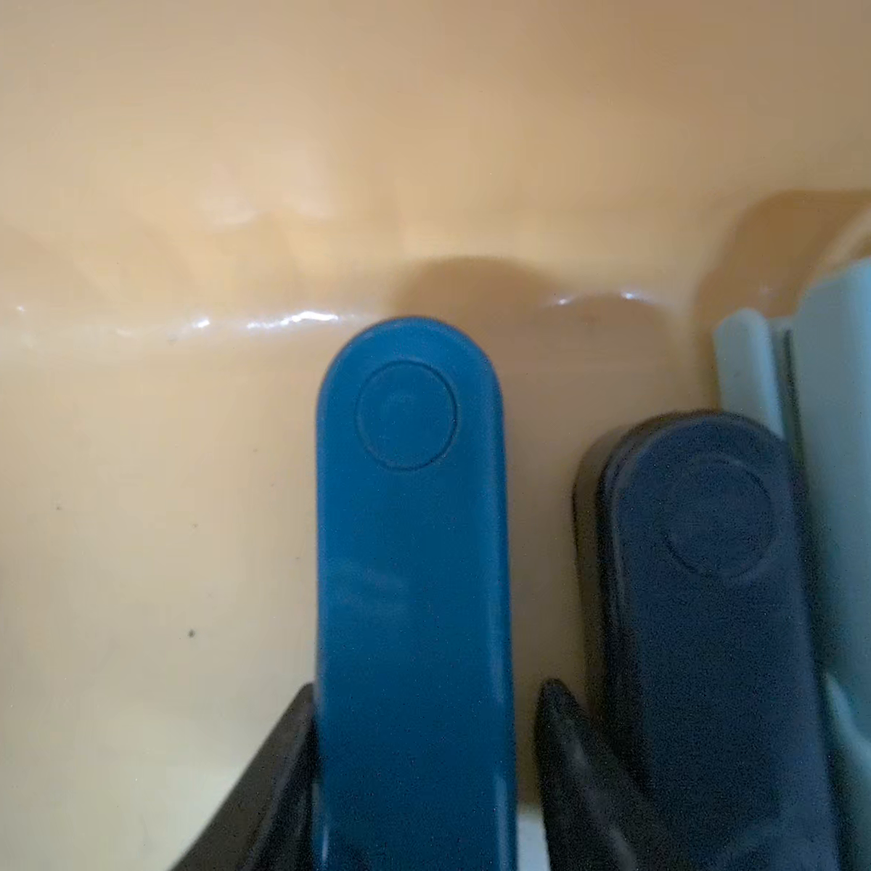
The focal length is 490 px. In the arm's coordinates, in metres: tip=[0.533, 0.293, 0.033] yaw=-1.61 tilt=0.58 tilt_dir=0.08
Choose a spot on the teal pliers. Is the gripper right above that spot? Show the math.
Teal pliers: pixel (411, 565)
Where the gripper would land: (438, 710)
Gap right in the picture ≈ -0.002 m
Gap up in the picture ≈ 0.029 m
Picture right, in the arm's axes = (cos(yaw), sin(yaw)) = (cos(-1.61), sin(-1.61)) = (-0.039, -0.999)
Picture up, in the arm's axes = (-sin(yaw), cos(yaw)) = (0.999, -0.039)
Move = gap right × picture right + gap up × picture up = -0.002 × (-0.039, -0.999) + 0.029 × (0.999, -0.039) = (0.029, 0.001) m
Target = tip + move = (0.533, 0.293) + (0.029, 0.001) = (0.562, 0.294) m
Length of the move = √(0.029² + 0.001²) = 0.029 m
Lined up (within 0.02 m)? 0.029 ≥ 0.02, so no
